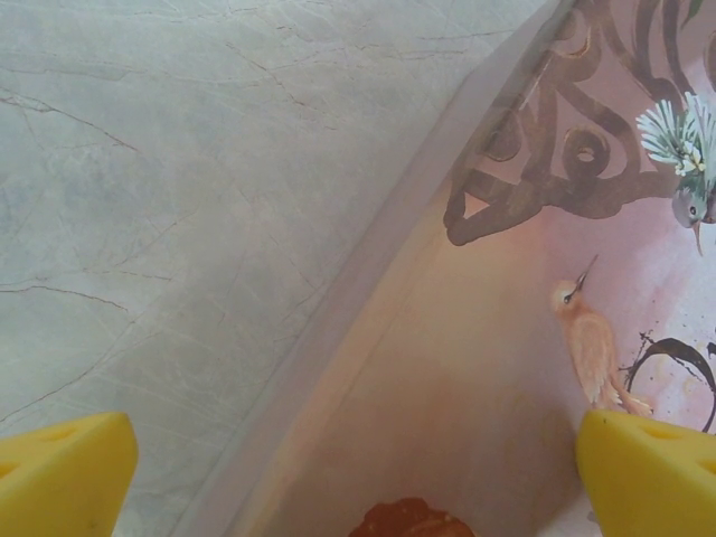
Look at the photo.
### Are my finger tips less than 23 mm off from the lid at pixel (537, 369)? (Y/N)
N.

